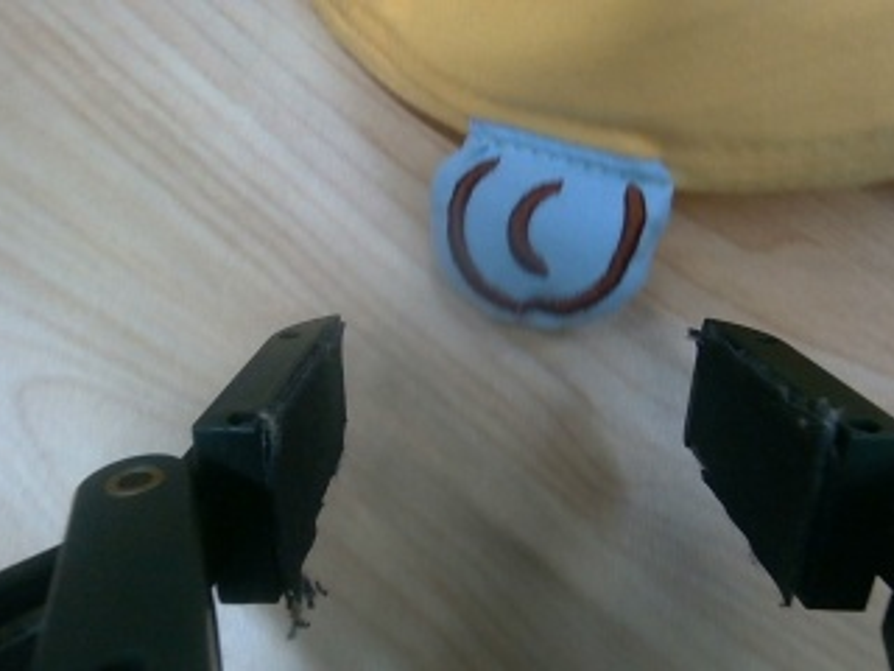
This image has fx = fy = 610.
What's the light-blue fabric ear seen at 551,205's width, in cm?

4.1 cm

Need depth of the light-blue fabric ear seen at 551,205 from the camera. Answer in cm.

10.9 cm

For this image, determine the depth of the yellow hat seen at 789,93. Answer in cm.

10.0 cm

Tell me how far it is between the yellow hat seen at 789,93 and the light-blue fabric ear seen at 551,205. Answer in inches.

1.7 in

